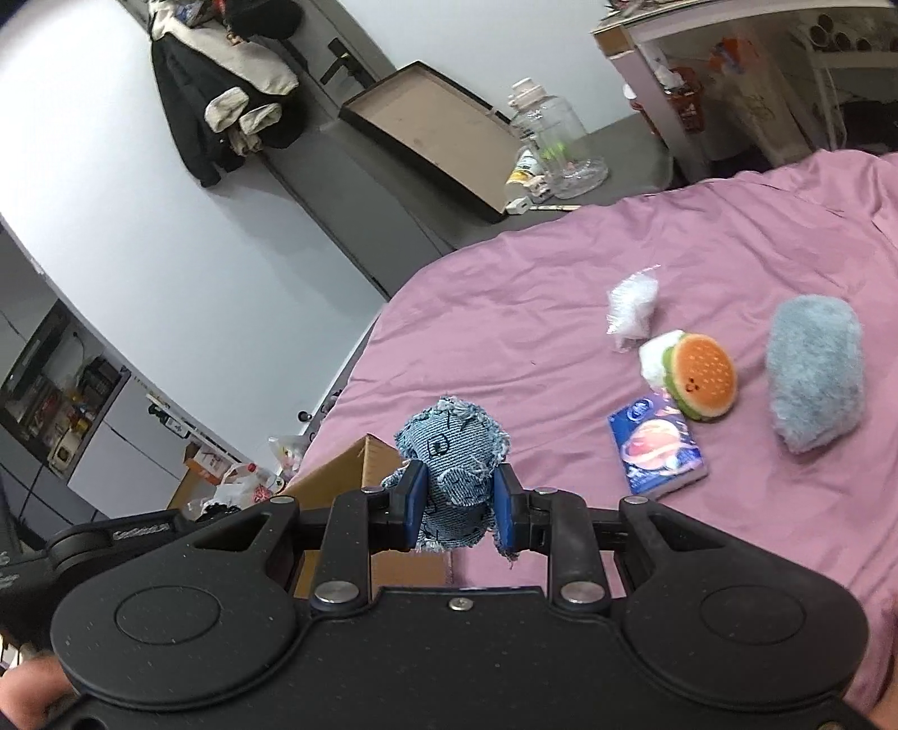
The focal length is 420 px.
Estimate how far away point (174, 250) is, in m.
1.184
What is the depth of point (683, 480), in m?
0.232
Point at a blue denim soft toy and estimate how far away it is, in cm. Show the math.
Position in the image: (455, 450)
Endpoints: (450, 396), (457, 548)
Size in pixels = sqrt((457 - 450)**2 + (548 - 396)**2) = 152 px
Physical size ~ 4.9 cm
Distance from the camera = focal length * physical size / size in pixels = 420 * 4.9 / 152 = 13.5 cm
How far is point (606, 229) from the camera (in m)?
0.482
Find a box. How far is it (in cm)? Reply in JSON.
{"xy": [348, 472], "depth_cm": 35.9}
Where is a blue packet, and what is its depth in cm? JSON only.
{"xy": [654, 452], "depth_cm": 24.9}
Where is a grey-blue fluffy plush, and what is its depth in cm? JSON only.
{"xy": [814, 371], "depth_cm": 17.3}
